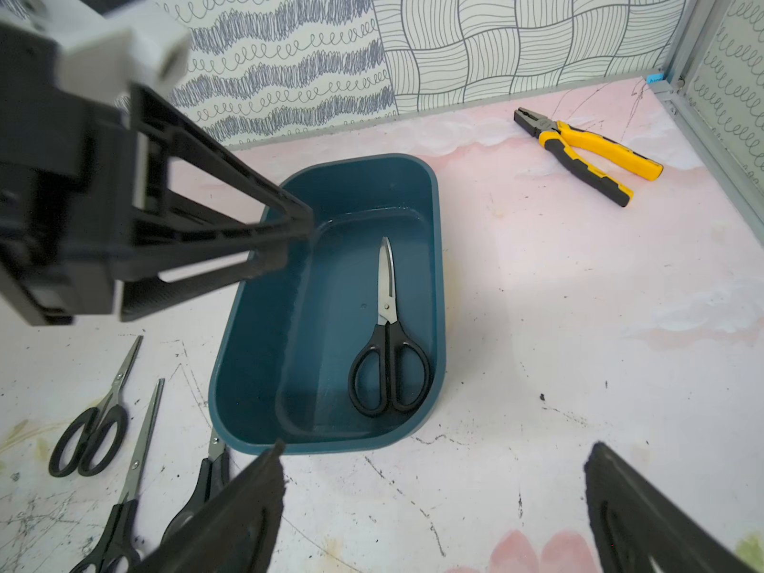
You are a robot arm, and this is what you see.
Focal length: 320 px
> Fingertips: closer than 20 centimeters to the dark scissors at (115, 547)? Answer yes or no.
no
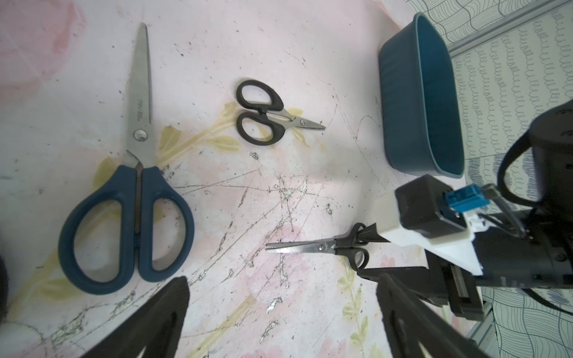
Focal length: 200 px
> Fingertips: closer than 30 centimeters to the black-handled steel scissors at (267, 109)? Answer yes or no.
yes
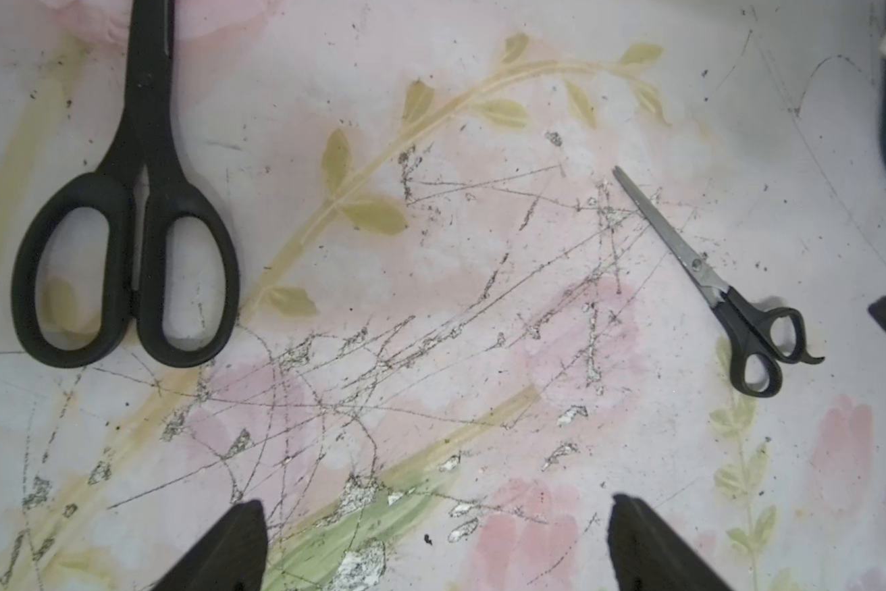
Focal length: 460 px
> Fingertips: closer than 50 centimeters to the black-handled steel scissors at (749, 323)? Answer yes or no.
yes
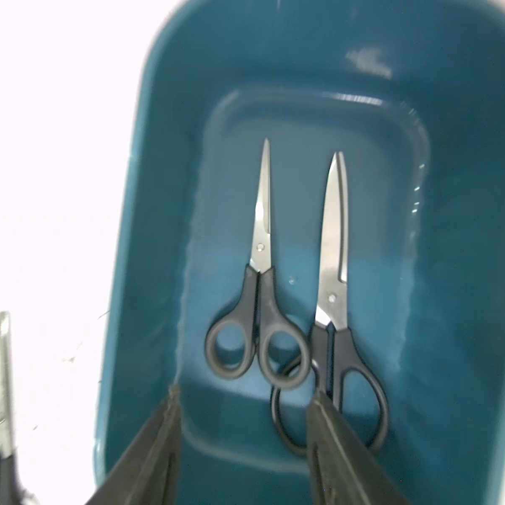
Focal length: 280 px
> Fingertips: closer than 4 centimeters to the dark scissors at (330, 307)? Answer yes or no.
no
